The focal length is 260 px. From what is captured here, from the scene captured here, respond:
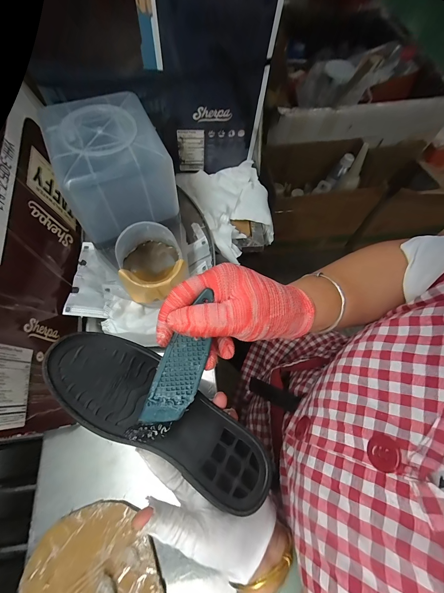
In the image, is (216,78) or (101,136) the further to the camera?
(216,78)

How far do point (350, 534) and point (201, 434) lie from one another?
12.4 cm

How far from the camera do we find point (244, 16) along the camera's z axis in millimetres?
303

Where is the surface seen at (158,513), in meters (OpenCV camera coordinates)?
(-0.047, 0.160, 0.188)

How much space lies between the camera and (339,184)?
1153mm

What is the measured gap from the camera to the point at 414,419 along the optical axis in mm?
189

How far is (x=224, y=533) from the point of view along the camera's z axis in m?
0.20

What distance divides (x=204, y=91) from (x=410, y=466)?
475 mm

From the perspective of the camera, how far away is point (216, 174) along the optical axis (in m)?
0.49

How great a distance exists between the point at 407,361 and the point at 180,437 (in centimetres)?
19.8

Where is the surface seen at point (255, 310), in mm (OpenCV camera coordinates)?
(26, 11, 193)

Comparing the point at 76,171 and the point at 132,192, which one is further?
the point at 132,192

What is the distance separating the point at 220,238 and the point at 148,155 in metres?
0.18

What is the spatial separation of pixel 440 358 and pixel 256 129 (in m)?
0.42

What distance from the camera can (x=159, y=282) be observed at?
0.35 metres

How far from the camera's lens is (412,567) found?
5.74 inches

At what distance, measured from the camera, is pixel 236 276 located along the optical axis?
0.20 metres

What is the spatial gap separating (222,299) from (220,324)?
2.3cm

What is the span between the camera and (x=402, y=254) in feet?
0.95

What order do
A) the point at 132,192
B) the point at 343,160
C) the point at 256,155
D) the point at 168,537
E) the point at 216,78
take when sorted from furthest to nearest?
the point at 343,160, the point at 256,155, the point at 216,78, the point at 132,192, the point at 168,537

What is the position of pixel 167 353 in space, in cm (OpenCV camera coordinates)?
(-4.5, 4.7, 20.8)

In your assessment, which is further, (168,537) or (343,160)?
(343,160)

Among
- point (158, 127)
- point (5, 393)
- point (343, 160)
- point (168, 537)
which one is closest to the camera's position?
point (168, 537)
